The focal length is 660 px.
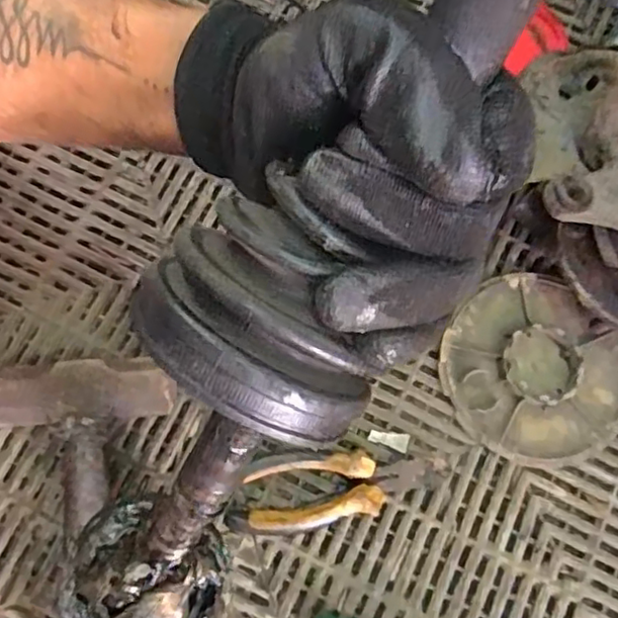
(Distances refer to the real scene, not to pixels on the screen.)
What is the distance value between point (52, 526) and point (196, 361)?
339mm

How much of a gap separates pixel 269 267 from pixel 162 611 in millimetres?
191

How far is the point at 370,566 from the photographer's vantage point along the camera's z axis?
0.470 m

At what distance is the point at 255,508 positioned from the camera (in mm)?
470

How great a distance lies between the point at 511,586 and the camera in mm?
474

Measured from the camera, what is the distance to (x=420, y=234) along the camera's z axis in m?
0.192

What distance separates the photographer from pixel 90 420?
1.440 ft

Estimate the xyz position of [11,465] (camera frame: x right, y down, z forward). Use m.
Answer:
(-0.216, 0.113, 0.472)

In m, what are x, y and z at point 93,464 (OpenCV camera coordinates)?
(-0.144, 0.104, 0.439)

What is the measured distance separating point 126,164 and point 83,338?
0.476 feet

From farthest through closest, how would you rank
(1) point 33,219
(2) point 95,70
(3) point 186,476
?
(1) point 33,219
(3) point 186,476
(2) point 95,70

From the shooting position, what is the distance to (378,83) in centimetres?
17.0

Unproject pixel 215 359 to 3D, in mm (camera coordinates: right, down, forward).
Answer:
(-27, 14, 191)

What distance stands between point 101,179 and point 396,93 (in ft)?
1.329

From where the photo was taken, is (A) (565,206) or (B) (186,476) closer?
(B) (186,476)

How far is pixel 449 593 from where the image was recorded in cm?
47.3

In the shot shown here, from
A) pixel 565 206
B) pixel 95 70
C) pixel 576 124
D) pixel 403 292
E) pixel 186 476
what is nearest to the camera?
pixel 403 292

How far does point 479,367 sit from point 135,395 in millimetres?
251

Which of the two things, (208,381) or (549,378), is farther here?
(549,378)

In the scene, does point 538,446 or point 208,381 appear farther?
point 538,446

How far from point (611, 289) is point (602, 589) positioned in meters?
0.206

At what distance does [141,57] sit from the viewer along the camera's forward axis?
24.0 cm

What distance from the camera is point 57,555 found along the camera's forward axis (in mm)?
460
